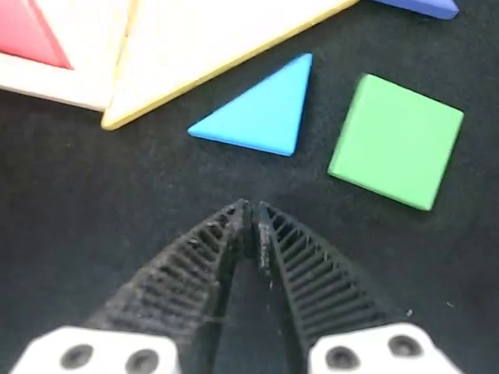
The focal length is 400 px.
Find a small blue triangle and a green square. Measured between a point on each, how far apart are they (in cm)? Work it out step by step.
Small blue triangle: at (261, 120), depth ≈ 13.0 cm
Green square: at (399, 134), depth ≈ 13.0 cm
Gap in the image plane ≈ 4.5 cm
Depth gap = 13.0 − 13.0 = 0.0 cm
Straight-line distance = √(gap in the image plane² + depth gap²) = √(4.5² + 0.0²) = 4.5 cm
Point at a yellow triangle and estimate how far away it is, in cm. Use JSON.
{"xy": [214, 9], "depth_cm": 13.3}
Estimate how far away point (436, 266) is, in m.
0.14
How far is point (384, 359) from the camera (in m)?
0.07
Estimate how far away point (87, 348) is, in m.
0.07
